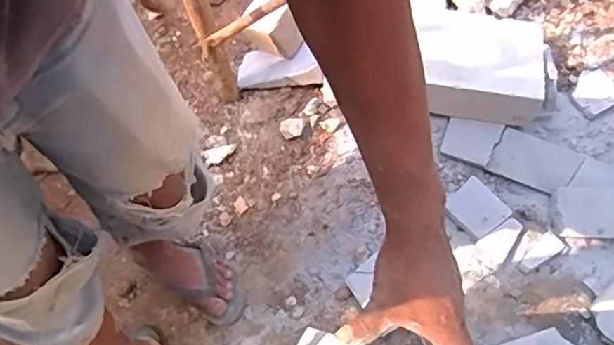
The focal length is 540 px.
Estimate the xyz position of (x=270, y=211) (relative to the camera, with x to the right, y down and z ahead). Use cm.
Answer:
(-7.5, 8.2, 116.2)

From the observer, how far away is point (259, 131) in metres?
1.245

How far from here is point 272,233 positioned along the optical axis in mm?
1147

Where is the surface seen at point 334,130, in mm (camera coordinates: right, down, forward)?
(65, -96, 1231)

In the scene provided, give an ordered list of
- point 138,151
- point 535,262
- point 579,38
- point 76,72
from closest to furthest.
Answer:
point 76,72, point 138,151, point 535,262, point 579,38

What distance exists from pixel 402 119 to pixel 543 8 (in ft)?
3.772

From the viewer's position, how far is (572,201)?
1.115 metres

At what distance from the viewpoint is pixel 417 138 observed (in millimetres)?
382

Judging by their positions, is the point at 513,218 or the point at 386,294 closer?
the point at 386,294

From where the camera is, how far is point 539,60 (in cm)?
108.8

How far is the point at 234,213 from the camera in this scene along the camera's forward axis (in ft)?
3.858

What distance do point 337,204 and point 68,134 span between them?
0.676 metres

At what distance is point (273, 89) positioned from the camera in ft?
4.235

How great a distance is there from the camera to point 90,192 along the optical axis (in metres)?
0.698

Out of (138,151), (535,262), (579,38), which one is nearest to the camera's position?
(138,151)

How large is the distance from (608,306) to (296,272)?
62.2 centimetres

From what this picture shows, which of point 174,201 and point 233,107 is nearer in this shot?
point 174,201

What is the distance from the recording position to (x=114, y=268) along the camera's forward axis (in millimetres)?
1183

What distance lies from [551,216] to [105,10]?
971mm

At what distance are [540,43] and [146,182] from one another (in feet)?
2.894

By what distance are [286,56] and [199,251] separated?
1.567 ft

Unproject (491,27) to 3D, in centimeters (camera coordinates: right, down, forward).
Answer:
(41.9, -33.0, 119.5)

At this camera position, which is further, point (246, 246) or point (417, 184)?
point (246, 246)
